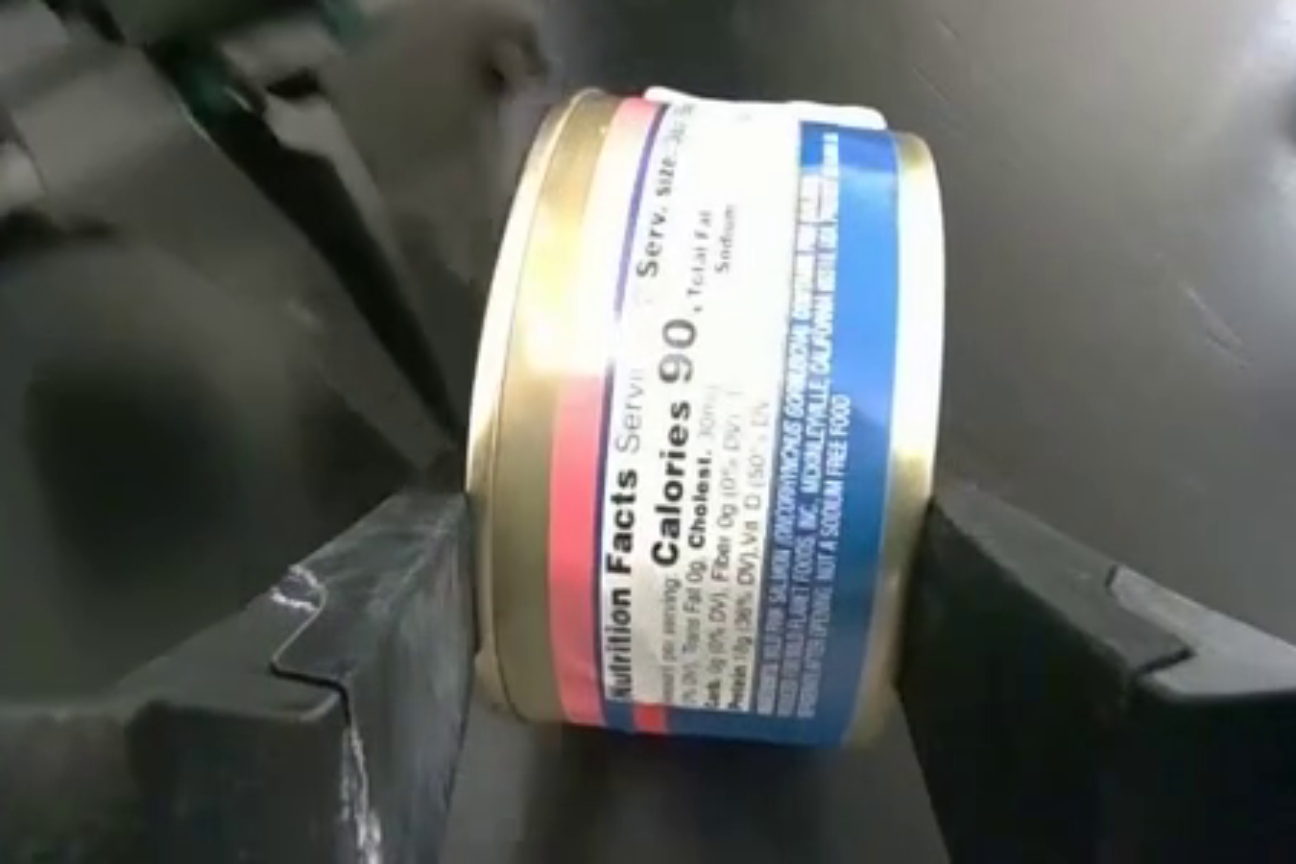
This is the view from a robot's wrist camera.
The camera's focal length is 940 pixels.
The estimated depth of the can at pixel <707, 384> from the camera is 9.0 cm.
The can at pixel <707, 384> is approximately 4.5 cm in width.
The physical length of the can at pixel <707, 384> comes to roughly 7.1 cm.
